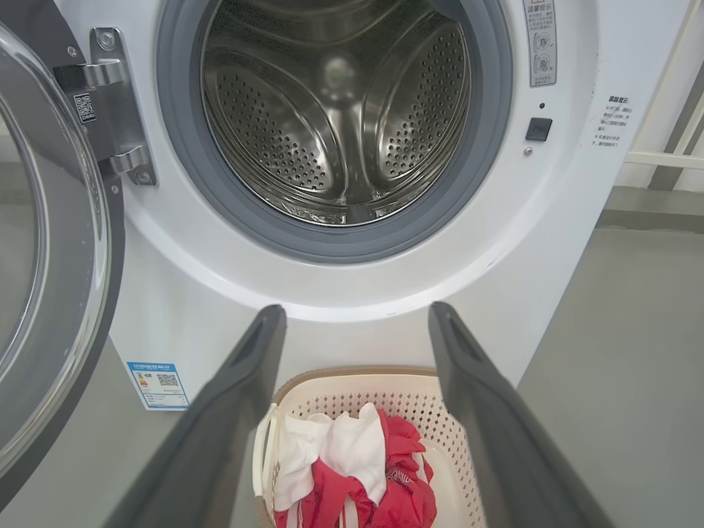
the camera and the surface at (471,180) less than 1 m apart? Yes.
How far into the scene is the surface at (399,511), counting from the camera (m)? The surface at (399,511) sits about 0.418 m away.
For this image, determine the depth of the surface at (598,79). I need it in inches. The surface at (598,79) sits about 14.6 in away.
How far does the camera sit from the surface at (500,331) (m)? Maybe 0.571 m.
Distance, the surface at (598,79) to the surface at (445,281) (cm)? Roughly 29.4 cm in a straight line.
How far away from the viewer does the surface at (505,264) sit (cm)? 49.9 cm or so.
